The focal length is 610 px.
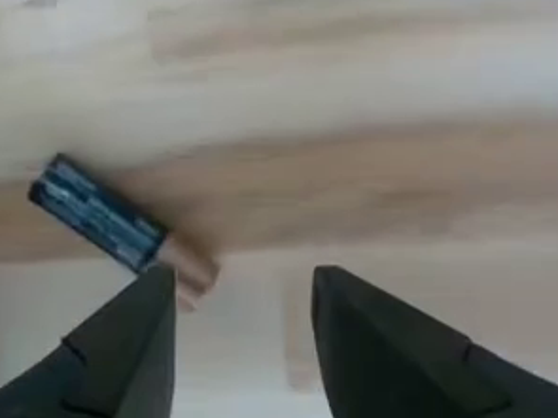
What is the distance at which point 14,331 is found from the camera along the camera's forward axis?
6.73 inches

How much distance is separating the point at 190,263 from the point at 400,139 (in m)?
0.057

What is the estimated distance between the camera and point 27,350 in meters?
0.173

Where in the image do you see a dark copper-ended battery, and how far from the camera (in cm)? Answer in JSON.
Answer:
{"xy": [112, 222], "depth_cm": 14.5}

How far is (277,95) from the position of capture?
0.460ft

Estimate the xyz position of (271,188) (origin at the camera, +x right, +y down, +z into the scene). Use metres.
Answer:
(-0.002, -0.005, 0.150)

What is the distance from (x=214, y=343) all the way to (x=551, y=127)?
97mm

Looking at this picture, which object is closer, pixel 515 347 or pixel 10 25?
pixel 10 25

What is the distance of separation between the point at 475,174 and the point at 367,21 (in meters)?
0.043

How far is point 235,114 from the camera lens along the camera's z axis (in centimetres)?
14.2

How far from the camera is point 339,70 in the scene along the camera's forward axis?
138 millimetres

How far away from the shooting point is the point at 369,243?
6.09 inches

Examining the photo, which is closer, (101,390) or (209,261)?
(101,390)

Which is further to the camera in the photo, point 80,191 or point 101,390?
point 80,191

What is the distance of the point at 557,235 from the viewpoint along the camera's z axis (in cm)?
15.2

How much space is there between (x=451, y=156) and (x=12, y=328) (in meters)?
0.127

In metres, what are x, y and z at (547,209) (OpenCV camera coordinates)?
(0.060, 0.000, 0.150)

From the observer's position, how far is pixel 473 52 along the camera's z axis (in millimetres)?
135
